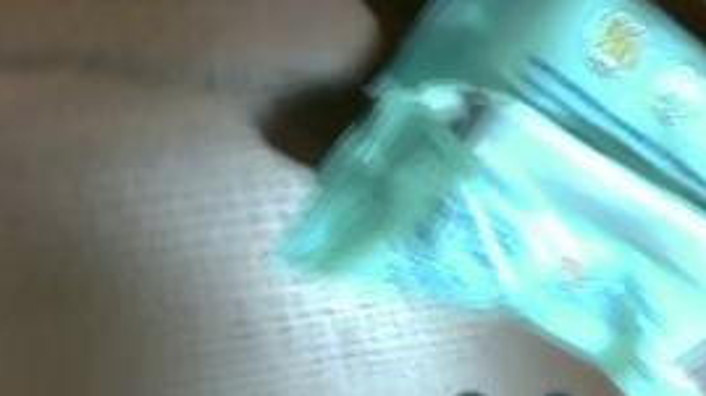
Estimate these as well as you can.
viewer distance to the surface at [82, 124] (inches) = 7
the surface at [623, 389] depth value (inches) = 8
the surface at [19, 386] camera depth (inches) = 8
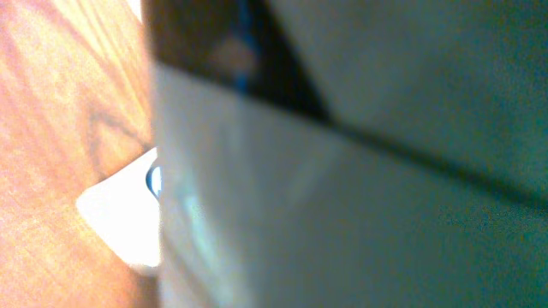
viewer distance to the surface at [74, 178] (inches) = 9
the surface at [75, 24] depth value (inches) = 9
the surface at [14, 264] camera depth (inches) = 7
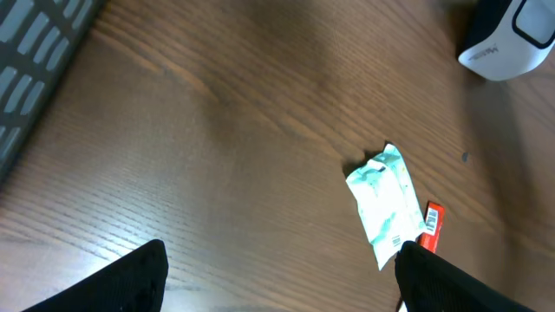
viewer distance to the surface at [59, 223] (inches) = 10
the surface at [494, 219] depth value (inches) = 17
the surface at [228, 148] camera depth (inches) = 12
